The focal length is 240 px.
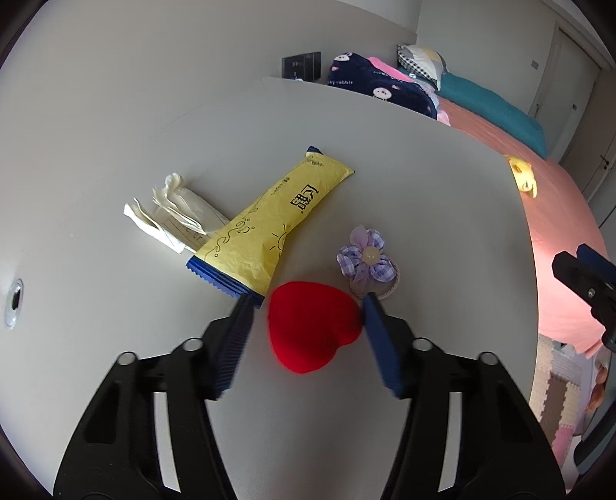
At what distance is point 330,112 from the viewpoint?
11.42 inches

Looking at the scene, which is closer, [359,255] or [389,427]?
[389,427]

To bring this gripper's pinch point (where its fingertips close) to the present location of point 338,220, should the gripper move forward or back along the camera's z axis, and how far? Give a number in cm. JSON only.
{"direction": "forward", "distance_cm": 4.3}

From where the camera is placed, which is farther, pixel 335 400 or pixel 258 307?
pixel 258 307

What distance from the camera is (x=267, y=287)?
4.98 inches

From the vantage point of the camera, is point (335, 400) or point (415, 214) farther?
point (415, 214)

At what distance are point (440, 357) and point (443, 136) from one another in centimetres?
33.5

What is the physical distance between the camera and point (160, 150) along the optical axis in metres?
0.231

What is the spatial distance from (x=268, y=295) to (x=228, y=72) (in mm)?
395

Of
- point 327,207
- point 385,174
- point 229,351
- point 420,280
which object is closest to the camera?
point 229,351

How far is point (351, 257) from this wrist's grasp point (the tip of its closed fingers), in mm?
39

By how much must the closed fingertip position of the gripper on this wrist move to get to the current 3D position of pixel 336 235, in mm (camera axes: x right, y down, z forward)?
(19, -42, 34)

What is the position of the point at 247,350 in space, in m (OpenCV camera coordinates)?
(-0.033, 0.056, 0.117)

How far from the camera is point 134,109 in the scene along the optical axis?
8.30 inches

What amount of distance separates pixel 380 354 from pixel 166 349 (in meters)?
0.116

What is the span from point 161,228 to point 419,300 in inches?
6.58

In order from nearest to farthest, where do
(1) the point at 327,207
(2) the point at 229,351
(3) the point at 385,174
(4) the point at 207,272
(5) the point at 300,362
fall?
1. (2) the point at 229,351
2. (5) the point at 300,362
3. (4) the point at 207,272
4. (1) the point at 327,207
5. (3) the point at 385,174

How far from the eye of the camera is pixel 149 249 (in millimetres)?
150

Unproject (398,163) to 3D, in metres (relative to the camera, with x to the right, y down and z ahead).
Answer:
(0.094, -0.087, 0.226)

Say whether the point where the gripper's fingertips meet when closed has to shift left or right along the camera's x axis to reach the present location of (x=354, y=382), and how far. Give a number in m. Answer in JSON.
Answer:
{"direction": "right", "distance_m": 0.024}

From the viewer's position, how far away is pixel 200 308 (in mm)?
128

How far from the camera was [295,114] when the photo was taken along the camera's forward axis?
0.925 ft

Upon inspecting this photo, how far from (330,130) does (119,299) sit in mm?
268

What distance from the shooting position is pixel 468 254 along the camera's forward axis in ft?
0.533

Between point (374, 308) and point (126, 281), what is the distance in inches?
6.44

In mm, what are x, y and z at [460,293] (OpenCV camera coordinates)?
(108, 33, 142)

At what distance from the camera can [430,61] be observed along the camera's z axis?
115.8 centimetres
